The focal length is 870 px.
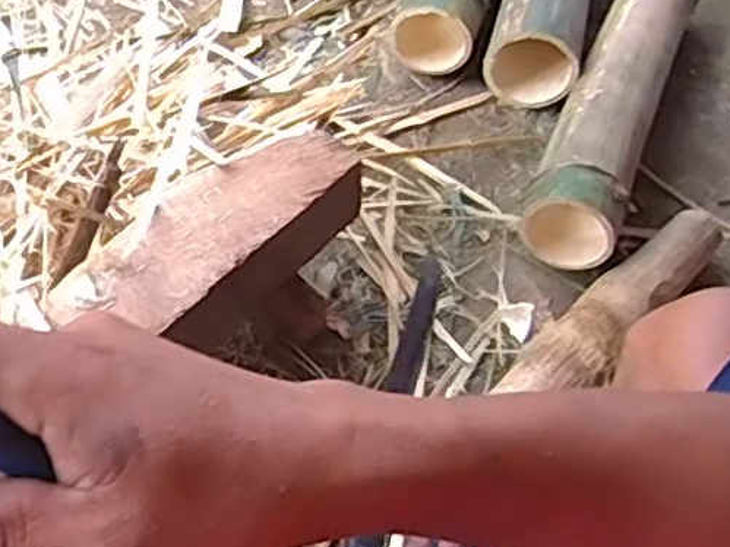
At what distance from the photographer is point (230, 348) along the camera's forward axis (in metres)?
0.910

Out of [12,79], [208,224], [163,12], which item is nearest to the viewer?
[208,224]

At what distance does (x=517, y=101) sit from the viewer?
120.2 cm

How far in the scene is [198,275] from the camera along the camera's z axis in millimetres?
763

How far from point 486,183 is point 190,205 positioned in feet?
1.524

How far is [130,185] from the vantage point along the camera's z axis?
979 millimetres

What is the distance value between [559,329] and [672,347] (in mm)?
372

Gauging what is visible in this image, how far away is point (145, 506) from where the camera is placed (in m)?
0.225

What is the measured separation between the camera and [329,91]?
3.751 ft

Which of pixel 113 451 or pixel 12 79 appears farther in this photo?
pixel 12 79

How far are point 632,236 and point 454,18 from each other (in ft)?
1.167

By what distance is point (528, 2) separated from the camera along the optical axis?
1.162m

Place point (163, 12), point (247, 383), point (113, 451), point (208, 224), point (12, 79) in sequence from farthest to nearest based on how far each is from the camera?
point (163, 12)
point (12, 79)
point (208, 224)
point (247, 383)
point (113, 451)

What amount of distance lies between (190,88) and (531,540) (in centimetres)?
84.0

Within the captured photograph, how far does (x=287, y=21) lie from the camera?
1265 millimetres

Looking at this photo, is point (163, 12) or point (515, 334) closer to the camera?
point (515, 334)

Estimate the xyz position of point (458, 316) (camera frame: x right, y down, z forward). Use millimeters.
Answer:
(99, 45, 986)

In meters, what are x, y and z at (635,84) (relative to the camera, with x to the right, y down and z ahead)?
(0.325, -0.234, 1.103)

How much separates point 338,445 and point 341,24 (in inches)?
43.19

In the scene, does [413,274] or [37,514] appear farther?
[413,274]

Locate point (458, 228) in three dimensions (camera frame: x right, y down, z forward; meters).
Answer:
(0.108, -0.056, 1.065)

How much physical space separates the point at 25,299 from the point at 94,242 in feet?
0.568

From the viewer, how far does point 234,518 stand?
0.238 meters
